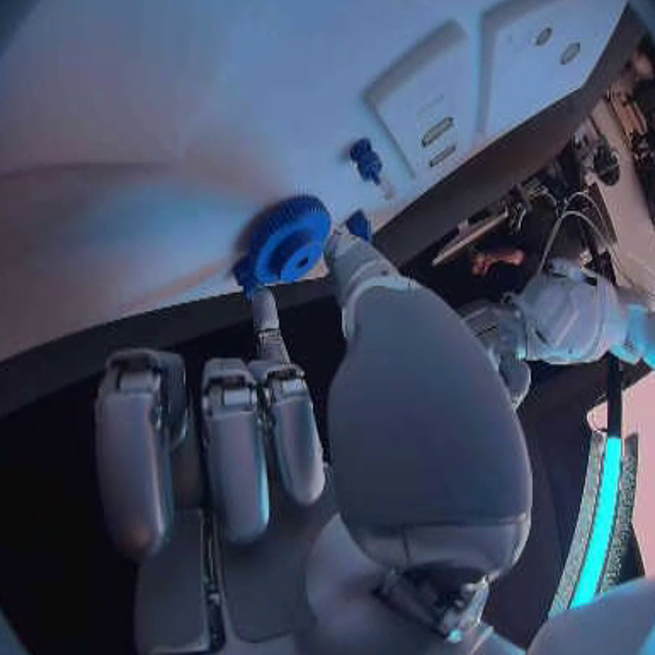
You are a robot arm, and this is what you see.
How far into the scene is pixel 165,177, counting from the camera?
(1) 2.7 inches
(2) 5.4 inches
Answer: (1)
How far away from the viewer does pixel 211,179 sit?
(1) 3.3 inches
(2) 2.3 inches
Answer: (1)
Which is closer to the camera if you compare the gear at 288,239 and pixel 228,125?
(1) the gear at 288,239
(2) pixel 228,125
Answer: (2)
Which is nearest the camera out of pixel 421,210 and pixel 426,97?
(1) pixel 426,97
(2) pixel 421,210
Answer: (1)
In this picture, how far from the camera is pixel 159,296?
(1) 17.8 inches
(2) 5.2 inches
(3) 11.8 inches
(4) 7.8 inches
Answer: (2)
How far from the camera would you say pixel 273,223 is?
(1) 5.0 inches
(2) 2.9 inches
Answer: (1)
